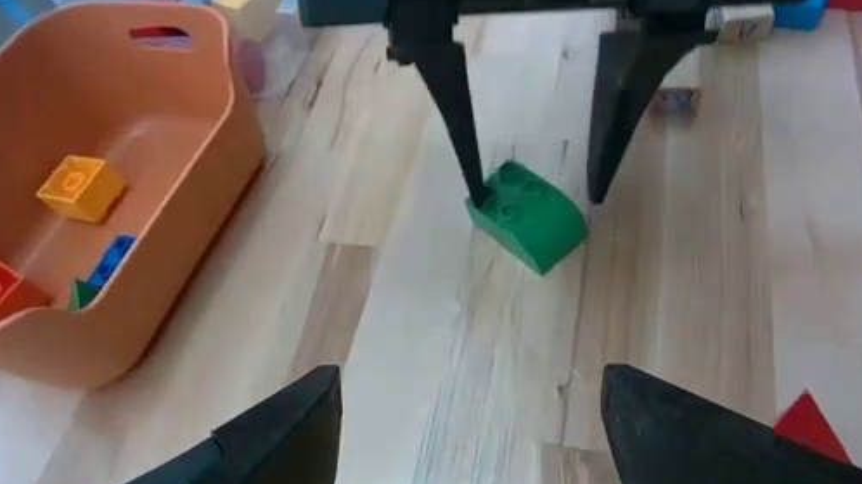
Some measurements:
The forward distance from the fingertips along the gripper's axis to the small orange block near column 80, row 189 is 22.7 centimeters.
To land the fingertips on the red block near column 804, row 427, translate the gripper 12.0 centimeters right, 5.1 centimeters down and 6.6 centimeters forward.
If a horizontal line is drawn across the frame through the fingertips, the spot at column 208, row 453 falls below it.
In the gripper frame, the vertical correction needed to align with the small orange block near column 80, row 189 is 0.3 centimeters up.
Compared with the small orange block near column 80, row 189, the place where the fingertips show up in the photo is lower.
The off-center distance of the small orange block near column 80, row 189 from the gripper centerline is 20.7 centimeters left.
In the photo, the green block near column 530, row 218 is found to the right of the gripper.
